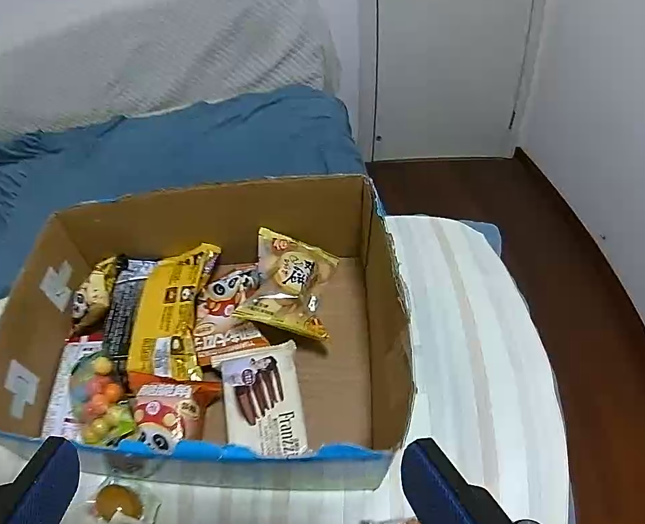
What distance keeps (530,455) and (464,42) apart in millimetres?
1738

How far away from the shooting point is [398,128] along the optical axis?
6.023 feet

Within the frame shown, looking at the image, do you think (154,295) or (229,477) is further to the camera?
(154,295)

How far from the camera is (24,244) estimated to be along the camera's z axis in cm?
103.3

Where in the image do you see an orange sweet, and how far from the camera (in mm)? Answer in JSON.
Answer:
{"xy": [115, 503], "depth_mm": 268}

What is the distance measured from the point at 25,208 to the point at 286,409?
4.231 ft

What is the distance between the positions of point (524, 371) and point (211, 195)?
347mm

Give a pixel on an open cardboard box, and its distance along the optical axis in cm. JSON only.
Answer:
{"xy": [388, 352], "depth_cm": 32.0}

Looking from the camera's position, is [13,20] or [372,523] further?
[13,20]

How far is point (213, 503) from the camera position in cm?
28.8

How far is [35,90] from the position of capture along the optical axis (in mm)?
1289

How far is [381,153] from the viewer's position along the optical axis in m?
1.920

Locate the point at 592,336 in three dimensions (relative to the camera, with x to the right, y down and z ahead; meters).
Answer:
(1.063, 0.232, 1.370)

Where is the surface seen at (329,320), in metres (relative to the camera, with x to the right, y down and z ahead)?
(0.007, 0.057, 0.409)

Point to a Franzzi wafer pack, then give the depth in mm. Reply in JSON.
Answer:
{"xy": [265, 400], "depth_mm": 326}

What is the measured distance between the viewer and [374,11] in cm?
143.3

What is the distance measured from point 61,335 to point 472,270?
0.461m

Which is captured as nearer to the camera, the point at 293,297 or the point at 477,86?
the point at 293,297

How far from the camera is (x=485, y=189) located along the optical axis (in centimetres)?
187.8

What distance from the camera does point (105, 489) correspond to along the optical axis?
0.276 meters
